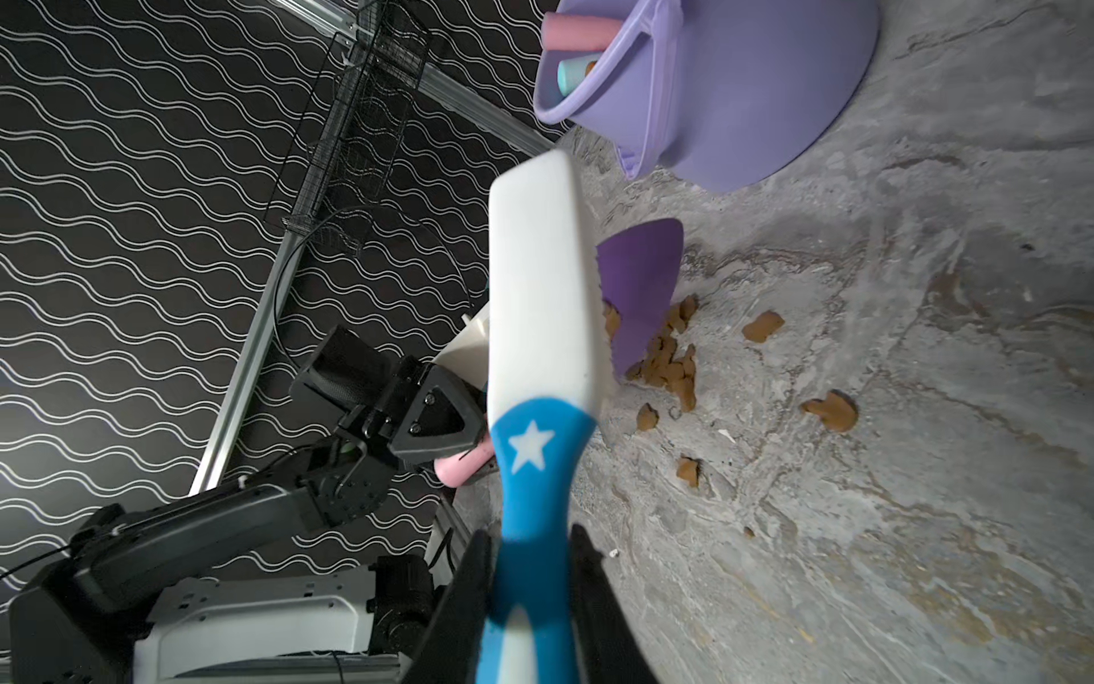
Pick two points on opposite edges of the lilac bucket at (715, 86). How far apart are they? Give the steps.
Real span: about 23.7 cm
Edges: (534, 95), (850, 95)
Apparent span = 850 - 534 = 316 px
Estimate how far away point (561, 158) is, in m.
0.130
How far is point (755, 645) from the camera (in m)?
0.228
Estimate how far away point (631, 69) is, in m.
0.224
